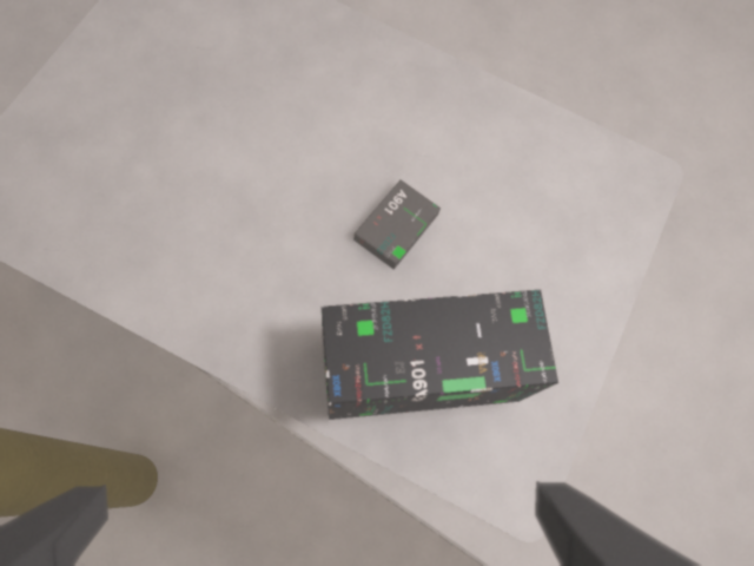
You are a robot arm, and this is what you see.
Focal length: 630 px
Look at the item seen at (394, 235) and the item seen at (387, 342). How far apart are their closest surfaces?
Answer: 5.0 centimetres
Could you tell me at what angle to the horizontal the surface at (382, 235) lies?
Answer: 0 deg
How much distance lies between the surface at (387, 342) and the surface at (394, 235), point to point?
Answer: 12.5 centimetres
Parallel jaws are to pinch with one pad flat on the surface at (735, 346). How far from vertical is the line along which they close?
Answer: 0 deg
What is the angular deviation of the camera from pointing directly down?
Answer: 19 deg
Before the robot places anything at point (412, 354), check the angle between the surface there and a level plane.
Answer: 0 deg
